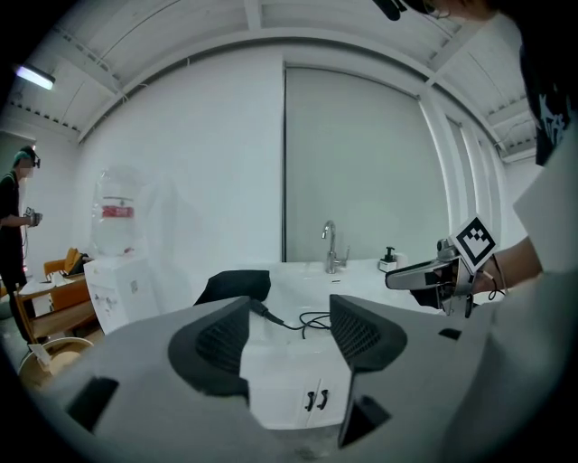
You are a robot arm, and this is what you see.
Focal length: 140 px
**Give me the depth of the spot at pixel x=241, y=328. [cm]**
7.1 cm

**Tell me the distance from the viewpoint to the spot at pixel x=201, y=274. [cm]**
69.6 cm

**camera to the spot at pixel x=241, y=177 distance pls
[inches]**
26.9 in

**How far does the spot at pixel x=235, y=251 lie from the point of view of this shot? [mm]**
691 mm

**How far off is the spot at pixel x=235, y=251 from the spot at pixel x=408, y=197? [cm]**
129.5 cm

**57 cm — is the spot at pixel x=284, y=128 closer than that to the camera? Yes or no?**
No

